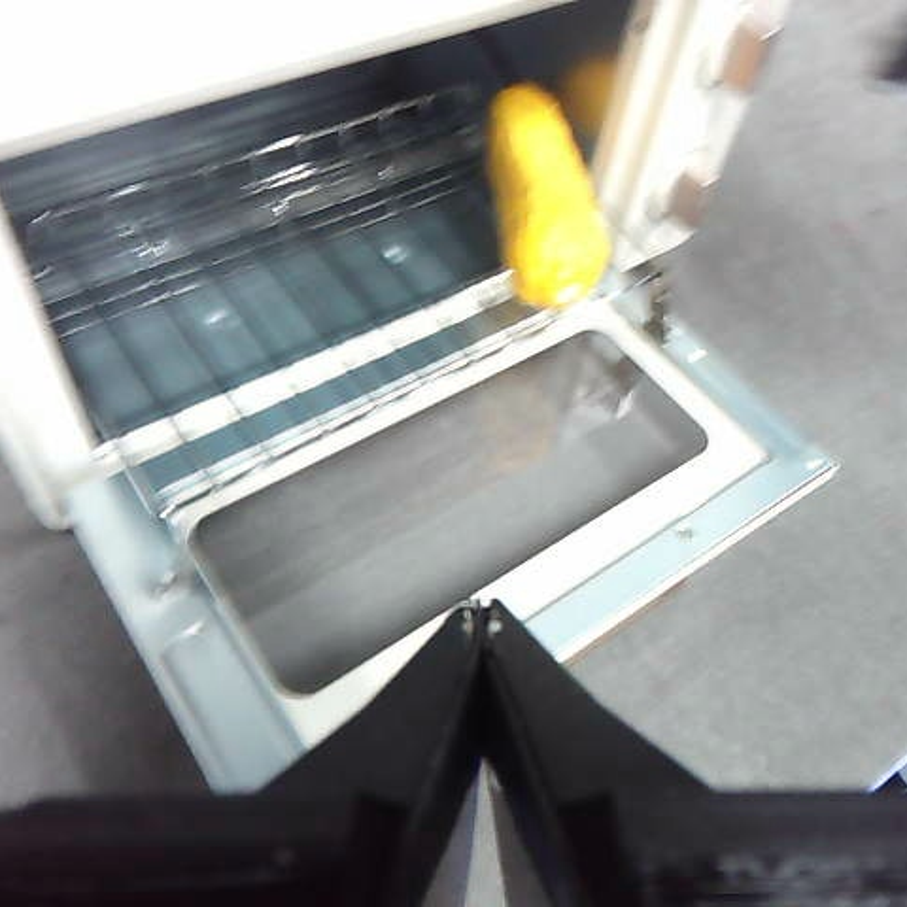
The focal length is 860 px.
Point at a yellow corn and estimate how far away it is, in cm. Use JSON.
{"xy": [552, 225], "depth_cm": 38.6}
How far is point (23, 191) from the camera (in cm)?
43.6
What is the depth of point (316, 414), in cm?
38.5
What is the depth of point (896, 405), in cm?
47.5
